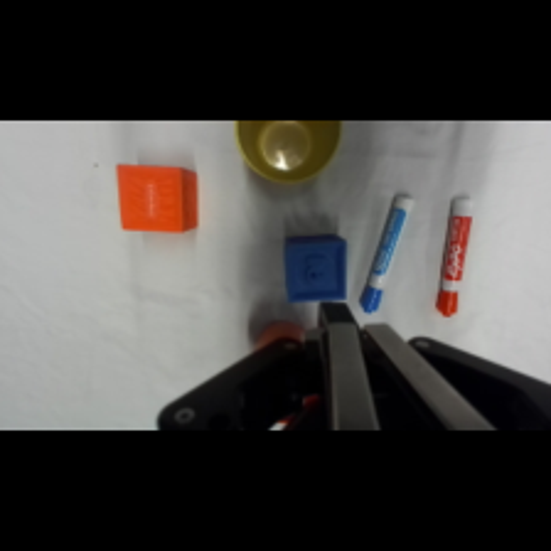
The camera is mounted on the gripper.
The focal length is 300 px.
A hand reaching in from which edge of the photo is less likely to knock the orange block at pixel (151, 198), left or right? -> Right.
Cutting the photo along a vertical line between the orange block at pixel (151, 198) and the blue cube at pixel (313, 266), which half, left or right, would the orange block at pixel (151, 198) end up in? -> Left.
